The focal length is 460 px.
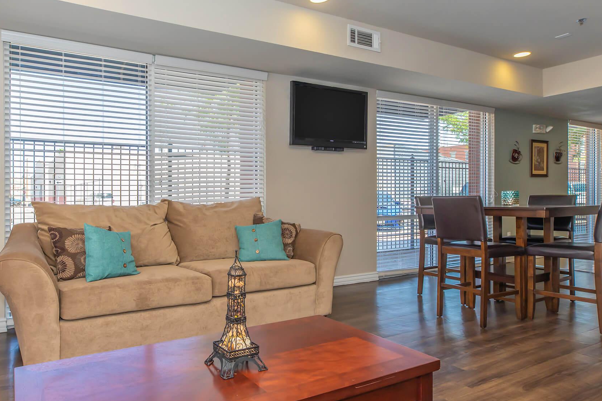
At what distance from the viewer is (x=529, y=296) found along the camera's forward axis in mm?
3802

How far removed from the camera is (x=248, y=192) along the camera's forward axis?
4.56 metres

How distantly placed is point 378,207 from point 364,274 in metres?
0.83

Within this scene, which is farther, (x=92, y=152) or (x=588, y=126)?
(x=588, y=126)

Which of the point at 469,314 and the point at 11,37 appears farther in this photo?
the point at 469,314

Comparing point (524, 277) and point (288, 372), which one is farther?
point (524, 277)

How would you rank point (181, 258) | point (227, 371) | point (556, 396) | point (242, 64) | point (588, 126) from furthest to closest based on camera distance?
point (588, 126) → point (242, 64) → point (181, 258) → point (556, 396) → point (227, 371)

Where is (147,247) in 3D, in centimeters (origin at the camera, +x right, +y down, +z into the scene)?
(-114, 35, 335)

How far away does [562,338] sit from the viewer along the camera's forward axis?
10.8 feet

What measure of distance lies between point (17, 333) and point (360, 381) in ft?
6.76

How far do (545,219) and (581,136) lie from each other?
16.8 ft

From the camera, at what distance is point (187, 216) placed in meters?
3.72

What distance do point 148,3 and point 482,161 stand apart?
5.03m

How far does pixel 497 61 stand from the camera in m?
5.47

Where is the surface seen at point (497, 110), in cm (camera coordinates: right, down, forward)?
(279, -128, 671)

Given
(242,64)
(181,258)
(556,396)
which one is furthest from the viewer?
(242,64)

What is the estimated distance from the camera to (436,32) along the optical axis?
15.0ft

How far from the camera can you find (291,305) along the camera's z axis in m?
3.49

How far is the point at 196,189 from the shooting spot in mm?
4232

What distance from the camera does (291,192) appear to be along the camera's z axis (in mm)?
4805

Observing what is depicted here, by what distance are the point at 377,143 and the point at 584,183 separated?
15.6 ft

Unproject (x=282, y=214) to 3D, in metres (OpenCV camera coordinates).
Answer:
(-0.19, 0.15, 4.74)

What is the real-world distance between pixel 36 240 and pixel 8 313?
2.75ft
